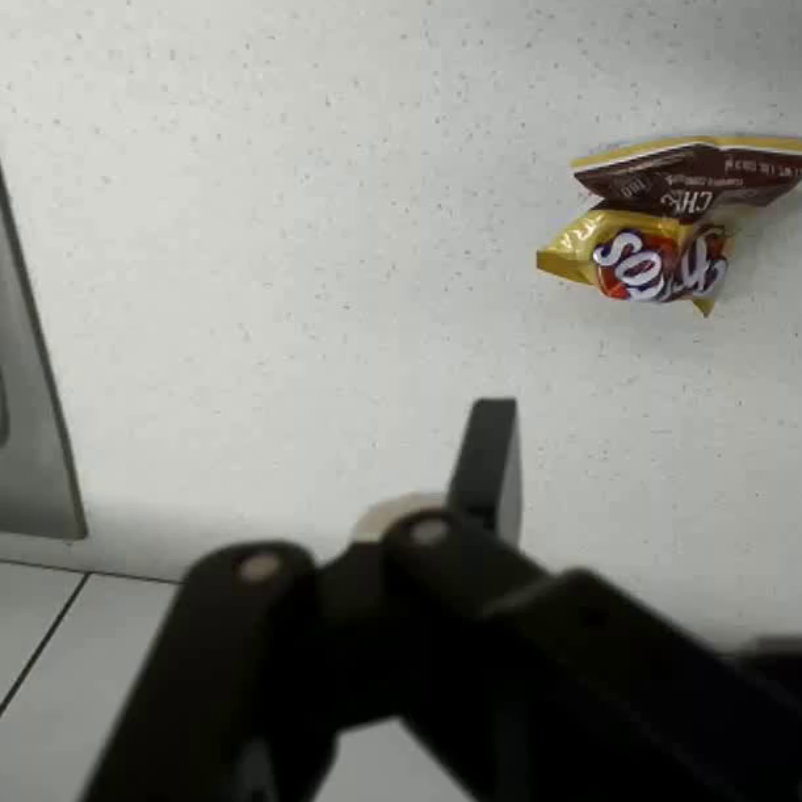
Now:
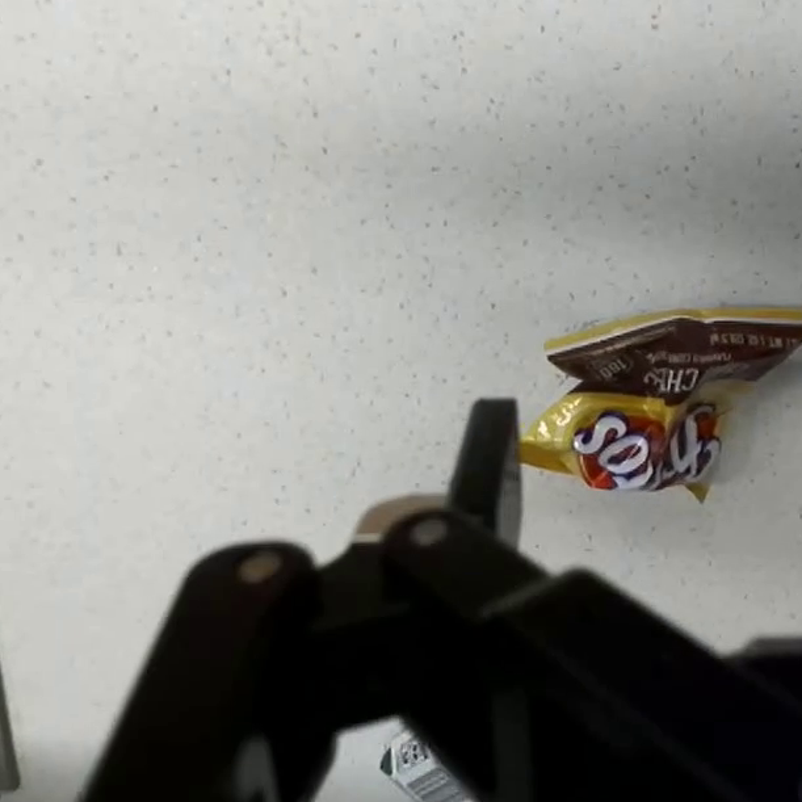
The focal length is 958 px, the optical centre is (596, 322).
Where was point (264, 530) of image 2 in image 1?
[306, 323]
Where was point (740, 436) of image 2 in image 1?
[746, 257]
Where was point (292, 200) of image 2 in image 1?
[336, 12]
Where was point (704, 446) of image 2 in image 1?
[712, 265]
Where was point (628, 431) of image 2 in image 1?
[643, 247]
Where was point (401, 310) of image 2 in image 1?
[436, 124]
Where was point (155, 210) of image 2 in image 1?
[206, 16]
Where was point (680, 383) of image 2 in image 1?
[694, 205]
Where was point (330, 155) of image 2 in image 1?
out of view
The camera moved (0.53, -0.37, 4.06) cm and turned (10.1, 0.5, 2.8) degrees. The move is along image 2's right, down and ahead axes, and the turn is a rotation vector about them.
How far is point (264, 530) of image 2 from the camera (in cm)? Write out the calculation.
Same point in image 1: (306, 323)
Lens distortion: small
With the camera's turn undone = (306, 323) rotated by (-10.1, -0.5, -2.8) degrees = (296, 509)
Disparity in x = 296 - 264 = 32 px
Pixels from centre = 296 - 596 = -300 px
Depth = (focal length * move right - pixels from centre * move ahead) / disparity = (958 * 0.53 - (-300) * 4.06) / 32 = (507.74 - (-1218)) / 32 = 1725.74 / 32 = 53.9 cm
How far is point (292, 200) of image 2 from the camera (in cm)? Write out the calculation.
Same point in image 1: (336, 12)
Lens distortion: small
With the camera's turn undone = (336, 12) rotated by (-10.1, -0.5, -2.8) degrees = (327, 202)
Disparity in x = 327 - 292 = 35 px
Pixels from centre = 327 - 596 = -269 px
Depth = (focal length * move right - pixels from centre * move ahead) / disparity = (958 * 0.53 - (-269) * 4.06) / 35 = (507.74 - (-1092.14)) / 35 = 1599.88 / 35 = 45.7 cm
